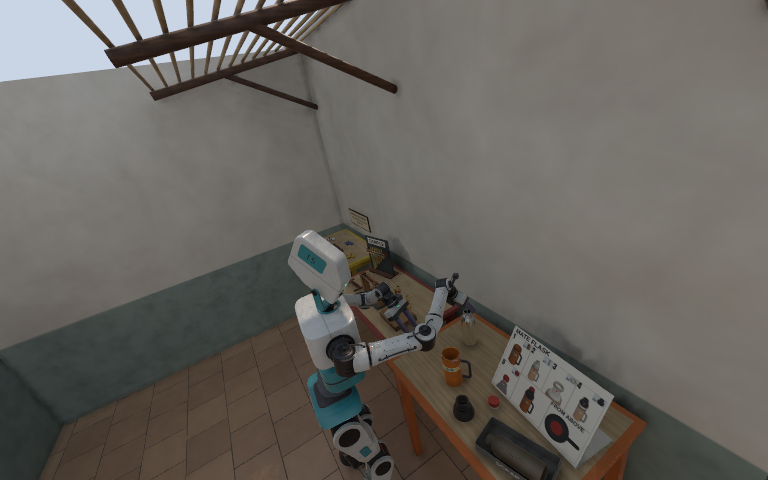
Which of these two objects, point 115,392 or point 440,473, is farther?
point 115,392

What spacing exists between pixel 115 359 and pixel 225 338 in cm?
87.9

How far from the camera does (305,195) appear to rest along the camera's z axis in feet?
10.597

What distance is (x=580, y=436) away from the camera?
1.081 metres

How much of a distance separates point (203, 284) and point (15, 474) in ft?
5.465

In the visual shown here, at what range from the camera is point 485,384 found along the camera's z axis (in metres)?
1.441

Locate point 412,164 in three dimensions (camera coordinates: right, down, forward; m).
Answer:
(0.177, -0.468, 1.930)

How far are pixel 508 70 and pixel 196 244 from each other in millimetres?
2842

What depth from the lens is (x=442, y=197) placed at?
5.868ft

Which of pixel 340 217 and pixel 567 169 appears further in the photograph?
pixel 340 217

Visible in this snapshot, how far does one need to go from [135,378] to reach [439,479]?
9.392 ft

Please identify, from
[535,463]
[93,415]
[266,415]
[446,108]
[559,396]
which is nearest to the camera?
[535,463]

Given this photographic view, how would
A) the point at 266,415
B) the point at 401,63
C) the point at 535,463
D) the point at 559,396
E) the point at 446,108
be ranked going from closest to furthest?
the point at 535,463
the point at 559,396
the point at 446,108
the point at 401,63
the point at 266,415

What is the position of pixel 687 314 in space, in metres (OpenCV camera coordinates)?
(0.925, 0.227, 0.948)

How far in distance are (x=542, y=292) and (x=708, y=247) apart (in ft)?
2.039

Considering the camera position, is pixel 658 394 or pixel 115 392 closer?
pixel 658 394

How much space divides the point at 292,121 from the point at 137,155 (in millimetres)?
1279

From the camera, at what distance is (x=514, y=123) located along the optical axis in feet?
4.003

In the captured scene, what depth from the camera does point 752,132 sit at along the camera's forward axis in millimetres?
708

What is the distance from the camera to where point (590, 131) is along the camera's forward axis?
99.7cm

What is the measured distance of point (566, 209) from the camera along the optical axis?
1.163 m

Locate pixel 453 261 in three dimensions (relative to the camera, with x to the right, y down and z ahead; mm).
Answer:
(430, 133, 1926)

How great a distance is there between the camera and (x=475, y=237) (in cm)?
166.6
